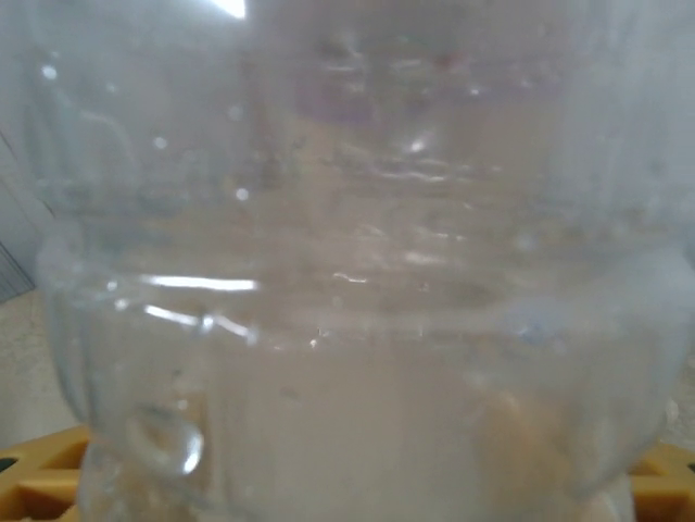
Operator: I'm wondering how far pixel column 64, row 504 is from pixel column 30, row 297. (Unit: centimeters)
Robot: About 62.6 cm.
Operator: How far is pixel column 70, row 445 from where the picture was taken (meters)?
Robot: About 0.068 m.
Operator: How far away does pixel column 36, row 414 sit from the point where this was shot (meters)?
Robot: About 0.439 m.
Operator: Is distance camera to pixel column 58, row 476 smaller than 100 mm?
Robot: Yes.
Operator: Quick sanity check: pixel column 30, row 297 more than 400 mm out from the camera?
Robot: Yes.
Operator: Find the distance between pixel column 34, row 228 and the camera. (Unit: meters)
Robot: About 0.597 m.
